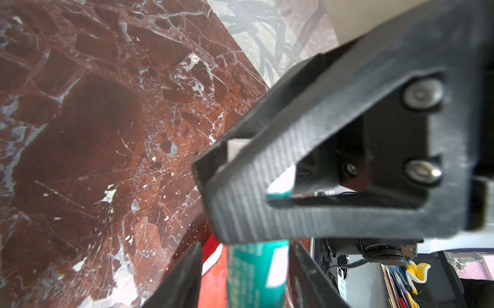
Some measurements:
Figure out the distance from the fingertips to the cylindrical plastic glue stick at x=256, y=293.
A: 24 mm
B: 59 mm
C: 38 mm
D: 91 mm
=> C
